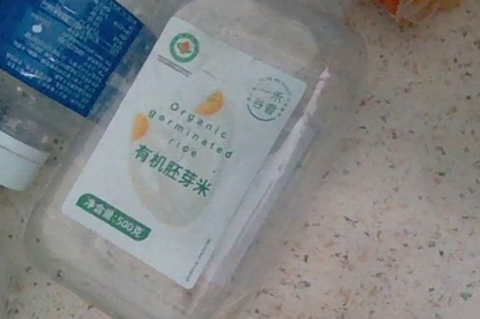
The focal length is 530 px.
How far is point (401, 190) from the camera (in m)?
0.236
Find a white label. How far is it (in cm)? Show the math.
Pixel: (175, 162)
Edges: (125, 249), (242, 51)
Apparent size = √((242 − 125)² + (249 − 51)²) = 230 px
Actual size ≈ 8.5 cm
Depth = focal length × actual size / apparent size = 530 × 8.5 / 230 = 19.6 cm
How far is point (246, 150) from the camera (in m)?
0.193
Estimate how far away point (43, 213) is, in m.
0.199
